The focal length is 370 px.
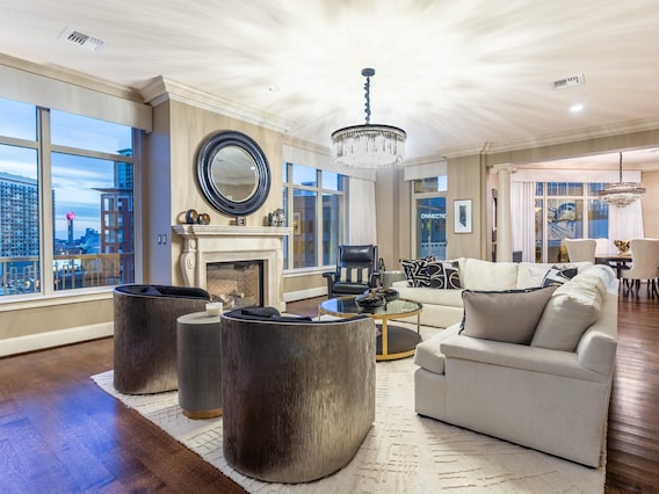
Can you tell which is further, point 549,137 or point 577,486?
point 549,137

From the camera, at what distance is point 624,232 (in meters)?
8.63

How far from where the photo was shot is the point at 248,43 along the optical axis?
3267mm

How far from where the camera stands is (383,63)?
3580mm

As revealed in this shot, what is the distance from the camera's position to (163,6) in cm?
276

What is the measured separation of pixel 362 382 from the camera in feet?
6.45

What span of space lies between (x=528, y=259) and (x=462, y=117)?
5.25 m

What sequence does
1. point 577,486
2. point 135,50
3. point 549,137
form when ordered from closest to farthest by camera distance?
point 577,486 < point 135,50 < point 549,137

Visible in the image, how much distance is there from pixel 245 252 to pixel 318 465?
11.7 ft

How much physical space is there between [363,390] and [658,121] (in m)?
6.07

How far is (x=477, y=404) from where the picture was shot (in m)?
2.09

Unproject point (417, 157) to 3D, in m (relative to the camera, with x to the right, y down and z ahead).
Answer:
(1.84, -1.88, 7.64)

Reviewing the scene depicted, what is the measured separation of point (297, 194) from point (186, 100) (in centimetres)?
285

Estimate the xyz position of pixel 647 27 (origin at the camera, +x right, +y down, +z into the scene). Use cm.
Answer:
(259, -179, 292)

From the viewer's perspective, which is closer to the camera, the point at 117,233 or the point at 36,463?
the point at 36,463

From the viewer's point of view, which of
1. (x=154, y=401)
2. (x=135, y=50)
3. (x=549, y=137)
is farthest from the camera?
(x=549, y=137)

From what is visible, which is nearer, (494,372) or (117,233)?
(494,372)

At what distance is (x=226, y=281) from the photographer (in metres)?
4.97

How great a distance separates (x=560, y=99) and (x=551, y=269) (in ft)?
7.17

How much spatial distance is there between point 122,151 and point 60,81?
0.91 metres

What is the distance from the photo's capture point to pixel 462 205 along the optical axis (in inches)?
276

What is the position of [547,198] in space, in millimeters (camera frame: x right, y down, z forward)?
(5457, -1205, 9062)

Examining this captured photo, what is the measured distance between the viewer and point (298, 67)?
12.2 ft
